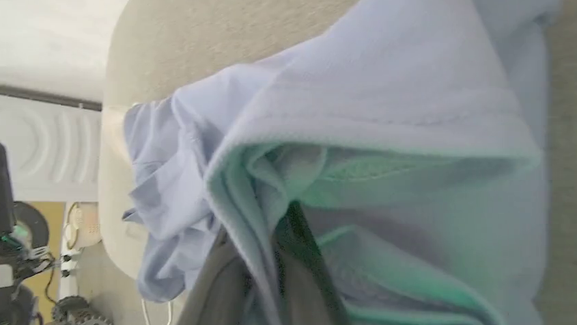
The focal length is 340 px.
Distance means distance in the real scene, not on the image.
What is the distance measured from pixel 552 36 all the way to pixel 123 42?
0.530 metres

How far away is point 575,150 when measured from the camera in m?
0.121

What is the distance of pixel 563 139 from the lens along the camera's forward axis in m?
0.123

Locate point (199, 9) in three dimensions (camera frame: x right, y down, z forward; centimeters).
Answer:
(-8.6, -14.7, 31.4)

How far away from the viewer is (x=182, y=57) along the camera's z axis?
0.329m

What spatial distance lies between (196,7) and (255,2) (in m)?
0.102

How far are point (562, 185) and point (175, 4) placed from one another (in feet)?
1.227

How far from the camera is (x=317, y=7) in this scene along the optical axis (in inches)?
7.93

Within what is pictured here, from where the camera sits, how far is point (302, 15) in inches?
8.27

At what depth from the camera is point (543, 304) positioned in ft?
0.421

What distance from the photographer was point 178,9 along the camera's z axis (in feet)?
1.157

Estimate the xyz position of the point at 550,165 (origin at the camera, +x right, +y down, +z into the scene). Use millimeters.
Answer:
(95, 1, 126)

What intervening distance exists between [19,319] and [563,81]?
417 mm

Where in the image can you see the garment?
(390,76)

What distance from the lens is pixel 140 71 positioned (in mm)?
415
